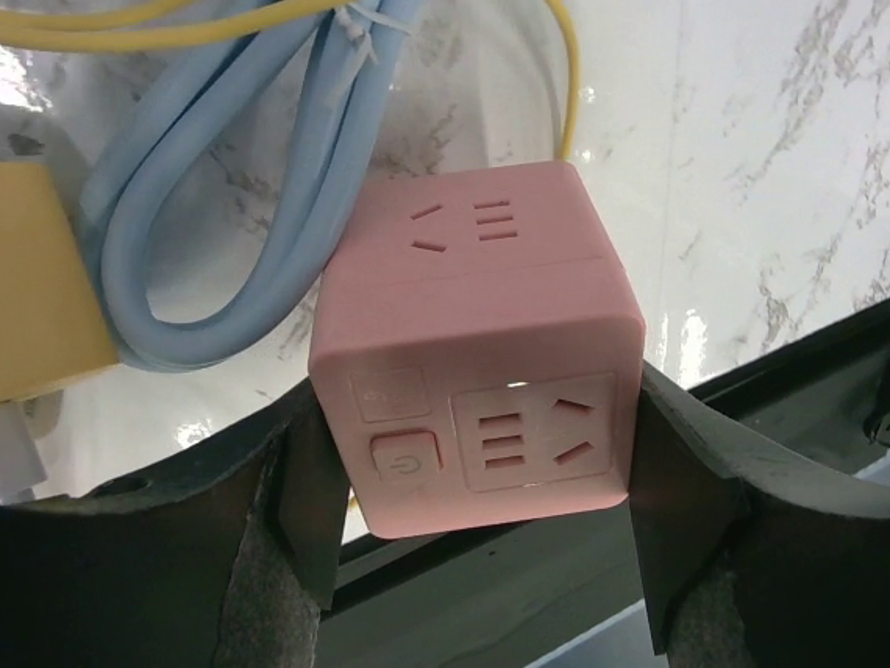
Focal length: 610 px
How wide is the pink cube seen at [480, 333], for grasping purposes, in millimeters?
58 mm
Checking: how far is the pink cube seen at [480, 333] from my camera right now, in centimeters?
10.4 cm
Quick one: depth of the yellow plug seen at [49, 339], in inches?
4.4 in
